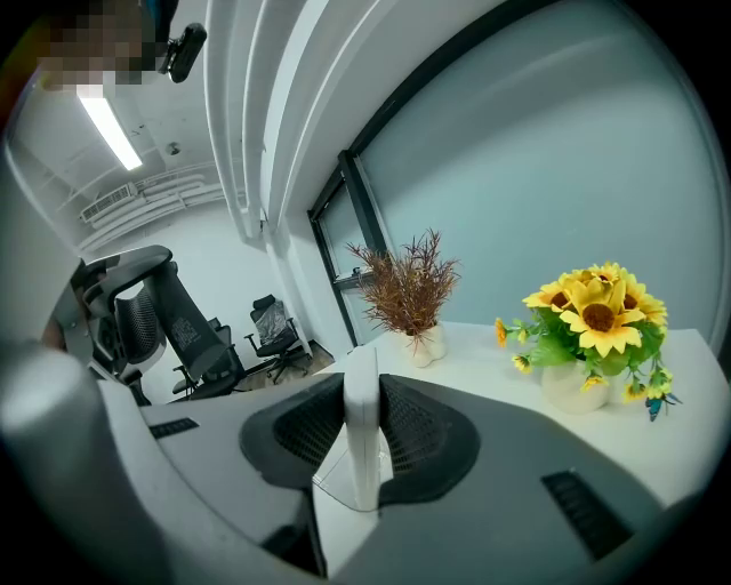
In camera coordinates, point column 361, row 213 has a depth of 1.04 meters.
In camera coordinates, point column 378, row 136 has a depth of 0.79 meters.
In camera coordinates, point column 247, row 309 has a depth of 2.30 meters.
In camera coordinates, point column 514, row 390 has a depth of 0.19 meters.
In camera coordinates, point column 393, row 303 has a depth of 0.33 meters.
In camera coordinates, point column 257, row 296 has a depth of 2.38 meters.
